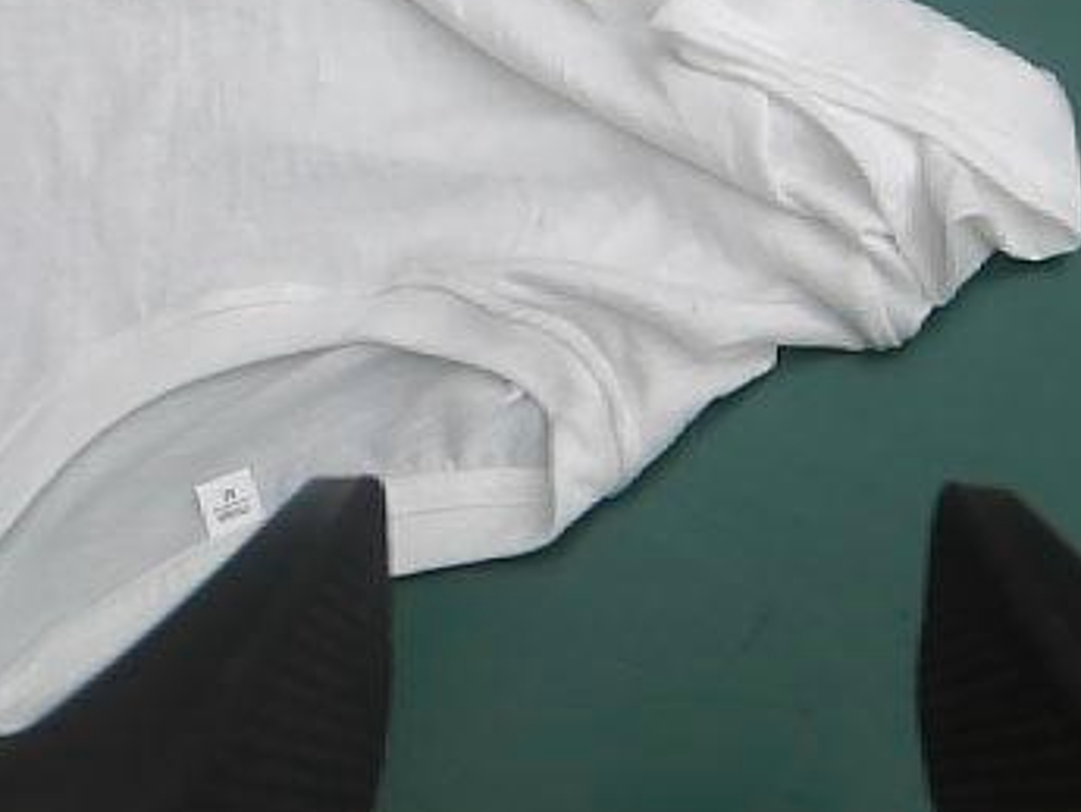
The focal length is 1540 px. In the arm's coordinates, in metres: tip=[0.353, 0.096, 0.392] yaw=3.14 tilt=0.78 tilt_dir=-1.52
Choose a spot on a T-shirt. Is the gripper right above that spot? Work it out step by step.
T-shirt: at (198, 92)
Where the gripper would land: (691, 783)
Error right in the image ~ -0.154 m
Error up in the image ~ 0.198 m
Image right, in the arm's axes = (cos(yaw), sin(yaw)) = (cos(3.14), sin(3.14)) = (-1.000, 0.002)
Image up, in the arm's axes = (-sin(yaw), cos(yaw)) = (-0.002, -1.000)
Move = error right * image right + error up * image up = -0.154 * (-1.000, 0.002) + 0.198 * (-0.002, -1.000) = (0.154, -0.198) m
New position = tip + move = (0.353, 0.096) + (0.154, -0.198) = (0.507, -0.102) m
Distance to move = sqrt(0.154**2 + (-0.198)**2) = 0.251 m
Lined up (within 0.02 m)? 0.251 >= 0.02, so no
